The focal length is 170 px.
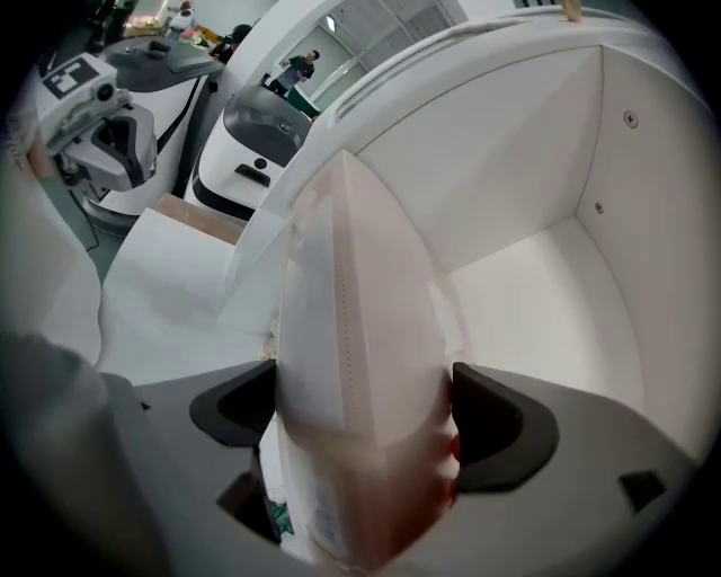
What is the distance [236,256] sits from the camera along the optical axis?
0.49 metres

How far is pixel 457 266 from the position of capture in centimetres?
23.6

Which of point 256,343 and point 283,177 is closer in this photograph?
point 283,177

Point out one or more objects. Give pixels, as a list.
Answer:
- shelf (542,304)

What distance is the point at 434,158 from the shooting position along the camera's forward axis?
10.0 cm

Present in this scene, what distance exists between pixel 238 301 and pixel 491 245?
450mm

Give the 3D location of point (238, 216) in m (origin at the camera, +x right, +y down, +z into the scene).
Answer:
(-0.649, -0.363, 0.741)

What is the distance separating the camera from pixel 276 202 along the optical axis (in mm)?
393

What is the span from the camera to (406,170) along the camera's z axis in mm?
109

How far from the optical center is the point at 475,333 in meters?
0.20

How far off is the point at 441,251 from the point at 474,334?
4.71 inches

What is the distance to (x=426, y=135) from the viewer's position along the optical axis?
0.281 ft

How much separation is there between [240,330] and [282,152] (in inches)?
27.79

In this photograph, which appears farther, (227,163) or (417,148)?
(227,163)

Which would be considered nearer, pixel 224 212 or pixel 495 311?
pixel 495 311

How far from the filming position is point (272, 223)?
1.397 ft

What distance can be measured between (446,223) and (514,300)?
0.14m

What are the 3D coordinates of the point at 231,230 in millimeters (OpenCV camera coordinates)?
(-575, -245, 622)
